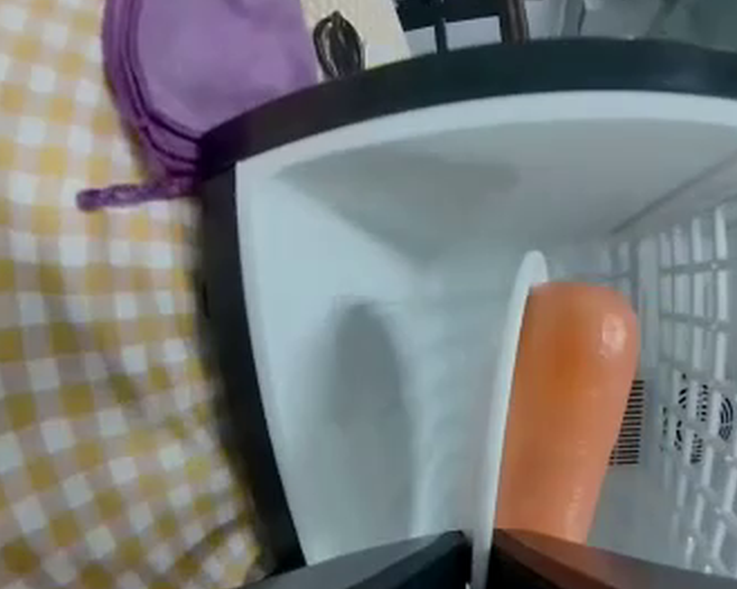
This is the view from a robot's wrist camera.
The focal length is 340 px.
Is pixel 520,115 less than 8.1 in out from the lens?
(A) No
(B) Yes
(B) Yes
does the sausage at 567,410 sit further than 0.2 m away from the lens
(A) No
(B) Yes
(A) No
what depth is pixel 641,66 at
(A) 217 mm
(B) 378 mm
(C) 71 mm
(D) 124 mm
(C) 71 mm
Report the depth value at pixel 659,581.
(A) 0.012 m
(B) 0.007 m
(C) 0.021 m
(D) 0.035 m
(D) 0.035 m
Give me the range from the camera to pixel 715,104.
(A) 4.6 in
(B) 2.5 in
(B) 2.5 in
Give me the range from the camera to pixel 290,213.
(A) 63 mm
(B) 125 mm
(B) 125 mm
